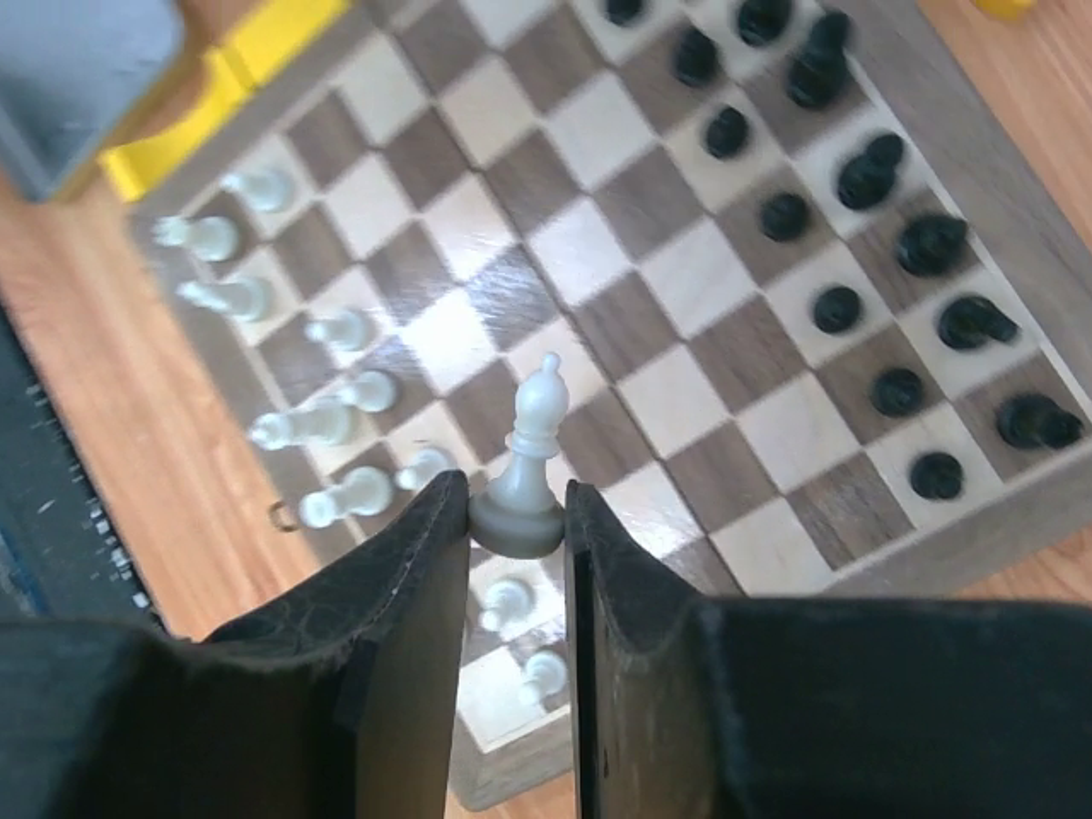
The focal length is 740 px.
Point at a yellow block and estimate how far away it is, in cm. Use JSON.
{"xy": [139, 162], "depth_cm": 31.1}
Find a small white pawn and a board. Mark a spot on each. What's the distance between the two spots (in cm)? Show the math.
Small white pawn: at (209, 238), depth ≈ 29.0 cm
Board: at (519, 217), depth ≈ 26.2 cm
Offset across the image ≈ 12.5 cm
Depth offset = 29.0 − 26.2 = 2.8 cm
Straight-line distance = √(offset across the image² + depth offset²) = √(12.5² + 2.8²) = 12.8 cm
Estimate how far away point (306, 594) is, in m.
0.09
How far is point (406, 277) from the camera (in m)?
0.28
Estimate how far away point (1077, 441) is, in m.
0.22
